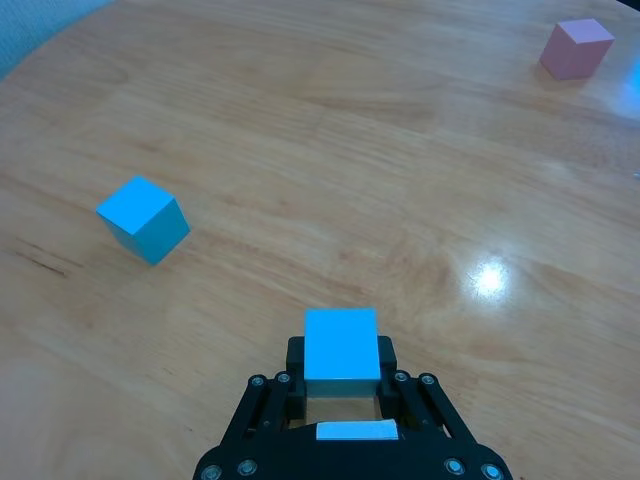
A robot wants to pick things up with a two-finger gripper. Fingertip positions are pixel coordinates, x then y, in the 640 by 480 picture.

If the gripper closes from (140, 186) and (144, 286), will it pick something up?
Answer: Yes

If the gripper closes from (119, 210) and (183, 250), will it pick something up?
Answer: Yes

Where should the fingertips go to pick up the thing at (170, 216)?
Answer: [[94, 224], [175, 271]]

